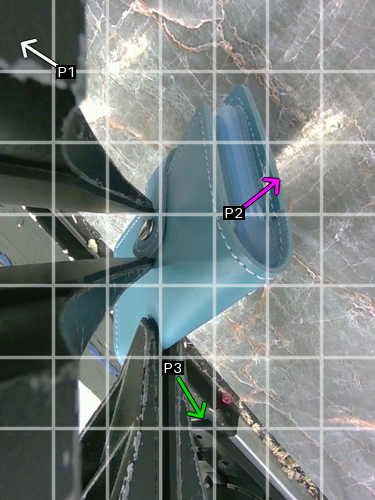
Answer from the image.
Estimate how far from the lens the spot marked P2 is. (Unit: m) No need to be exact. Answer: The depth is 0.11 m.
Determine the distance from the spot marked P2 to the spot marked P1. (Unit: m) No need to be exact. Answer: Estimated: 0.09 m.
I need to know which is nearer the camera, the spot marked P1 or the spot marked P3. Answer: Should be the spot marked P1.
